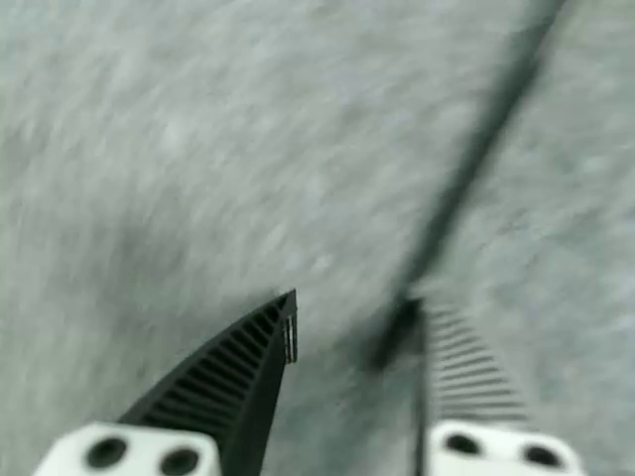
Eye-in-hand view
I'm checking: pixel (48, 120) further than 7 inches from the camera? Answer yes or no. No.
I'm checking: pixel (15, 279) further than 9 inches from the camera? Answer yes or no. No.
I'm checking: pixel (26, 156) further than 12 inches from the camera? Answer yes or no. No.
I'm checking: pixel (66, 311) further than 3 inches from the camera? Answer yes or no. Yes.
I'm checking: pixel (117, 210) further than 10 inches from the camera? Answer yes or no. No.
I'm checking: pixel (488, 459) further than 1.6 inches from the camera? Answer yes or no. Yes.
